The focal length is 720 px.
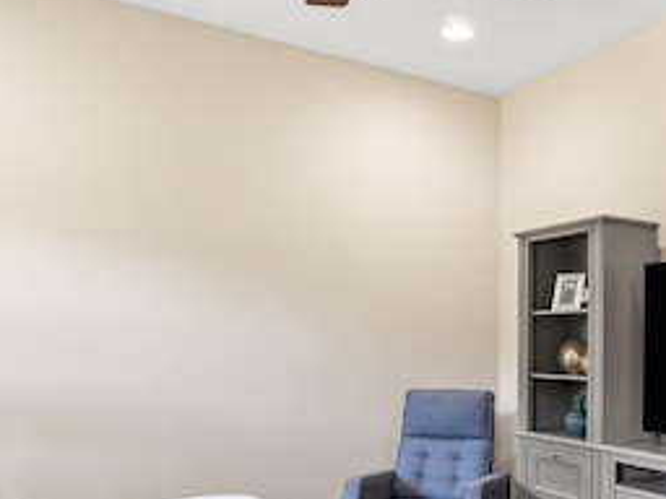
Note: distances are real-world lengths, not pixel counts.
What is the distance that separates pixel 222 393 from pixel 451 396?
124cm

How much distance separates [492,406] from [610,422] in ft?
2.48

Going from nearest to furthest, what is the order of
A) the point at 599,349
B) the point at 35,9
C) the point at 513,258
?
the point at 599,349 → the point at 35,9 → the point at 513,258

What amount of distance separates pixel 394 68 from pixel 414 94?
21 centimetres

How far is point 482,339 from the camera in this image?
183 inches

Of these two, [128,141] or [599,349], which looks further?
[128,141]

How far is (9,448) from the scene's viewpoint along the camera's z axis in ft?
12.0

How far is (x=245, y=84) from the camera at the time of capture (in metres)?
4.28

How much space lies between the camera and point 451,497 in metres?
3.76

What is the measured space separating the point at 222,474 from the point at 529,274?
6.56 feet

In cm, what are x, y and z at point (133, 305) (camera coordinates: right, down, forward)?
(-94, 31, 391)

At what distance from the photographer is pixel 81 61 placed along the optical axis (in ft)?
13.1

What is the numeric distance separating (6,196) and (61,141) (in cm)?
36

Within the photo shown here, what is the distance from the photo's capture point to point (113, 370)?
12.6ft

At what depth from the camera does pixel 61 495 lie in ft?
12.1

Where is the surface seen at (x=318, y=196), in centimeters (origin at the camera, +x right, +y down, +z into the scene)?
(-4, -29, 437)

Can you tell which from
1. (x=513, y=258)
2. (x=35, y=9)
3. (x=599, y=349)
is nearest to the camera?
(x=599, y=349)

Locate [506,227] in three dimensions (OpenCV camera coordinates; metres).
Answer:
(1.19, -0.15, 4.78)

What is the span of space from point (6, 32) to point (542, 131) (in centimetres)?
284

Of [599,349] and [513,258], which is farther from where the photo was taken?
[513,258]

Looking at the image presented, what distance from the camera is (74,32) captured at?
399 centimetres

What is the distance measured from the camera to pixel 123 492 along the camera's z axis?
3.77 meters
